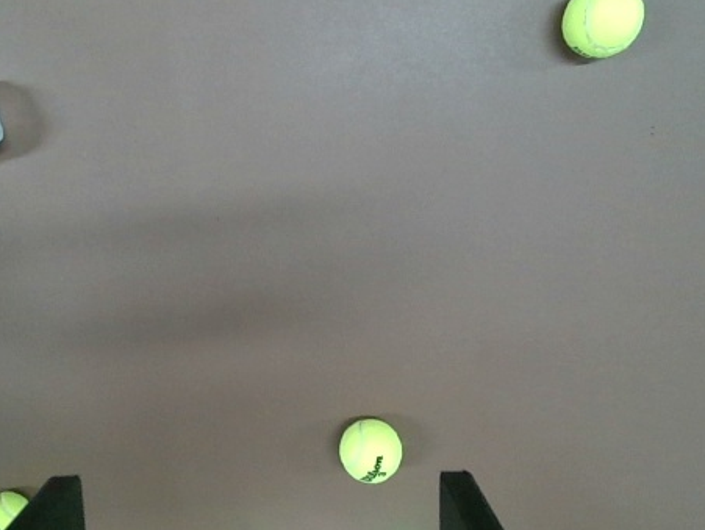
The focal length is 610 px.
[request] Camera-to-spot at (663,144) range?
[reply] 62.7 cm
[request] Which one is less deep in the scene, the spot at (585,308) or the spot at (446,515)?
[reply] The spot at (446,515)
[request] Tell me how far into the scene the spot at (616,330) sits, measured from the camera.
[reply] 67.9 cm
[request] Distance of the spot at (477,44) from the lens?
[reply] 59.6 cm
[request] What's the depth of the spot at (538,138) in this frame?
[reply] 62.2 cm
